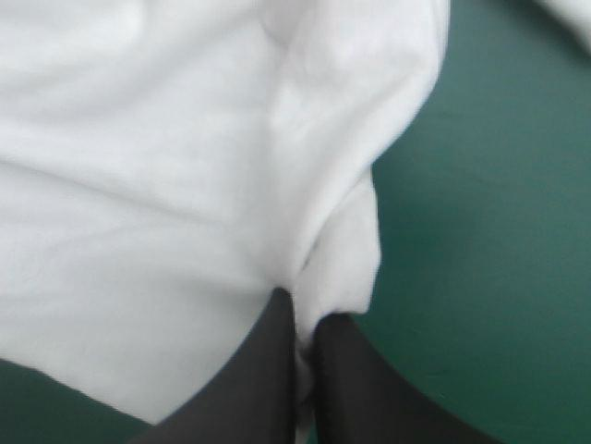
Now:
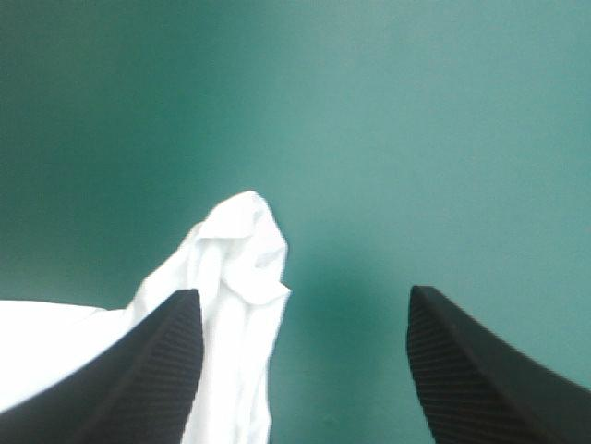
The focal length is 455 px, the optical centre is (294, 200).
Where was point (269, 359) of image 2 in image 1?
out of view
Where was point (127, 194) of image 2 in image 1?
out of view
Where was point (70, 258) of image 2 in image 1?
out of view
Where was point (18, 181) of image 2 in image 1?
out of view
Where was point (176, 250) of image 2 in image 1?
out of view
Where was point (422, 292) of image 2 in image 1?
on the gripper
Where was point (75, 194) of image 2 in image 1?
out of view
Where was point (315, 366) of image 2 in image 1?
out of view
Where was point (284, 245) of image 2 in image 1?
out of view
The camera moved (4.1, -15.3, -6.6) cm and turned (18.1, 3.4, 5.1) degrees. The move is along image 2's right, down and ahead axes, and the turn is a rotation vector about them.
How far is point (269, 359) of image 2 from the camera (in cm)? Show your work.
Match in image 1: out of view, so can't triangulate
Depth ≈ 24.9 cm
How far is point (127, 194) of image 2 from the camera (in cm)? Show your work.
Match in image 1: out of view, so can't triangulate
Depth ≈ 26.6 cm
